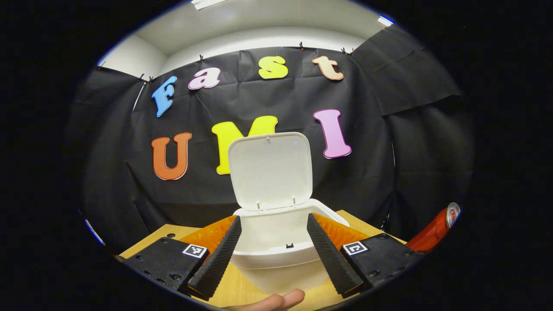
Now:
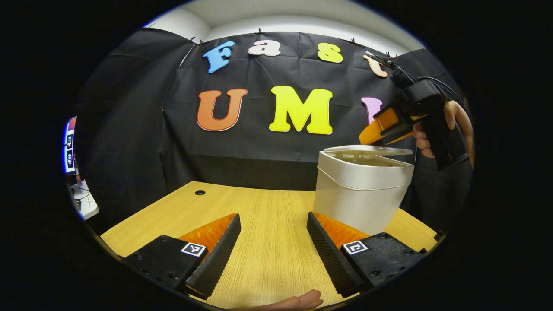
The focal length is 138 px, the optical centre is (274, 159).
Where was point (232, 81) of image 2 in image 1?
[177, 124]
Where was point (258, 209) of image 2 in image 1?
hidden
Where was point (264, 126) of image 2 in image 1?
[212, 170]
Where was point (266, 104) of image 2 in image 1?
[209, 146]
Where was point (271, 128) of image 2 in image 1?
[219, 171]
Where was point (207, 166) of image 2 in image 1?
[172, 213]
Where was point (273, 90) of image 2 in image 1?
[213, 129]
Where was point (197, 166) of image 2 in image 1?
[166, 212]
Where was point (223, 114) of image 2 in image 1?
[174, 162]
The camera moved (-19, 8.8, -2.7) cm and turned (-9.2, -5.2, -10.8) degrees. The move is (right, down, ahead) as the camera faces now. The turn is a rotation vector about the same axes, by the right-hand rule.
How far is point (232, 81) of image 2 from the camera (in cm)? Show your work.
Match in image 1: (177, 124)
Lens distortion: too large to triangulate
Depth by eye ≈ 62.0 cm
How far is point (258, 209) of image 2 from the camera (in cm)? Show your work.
Match in image 1: hidden, so can't triangulate
Depth by eye ≈ 46.2 cm
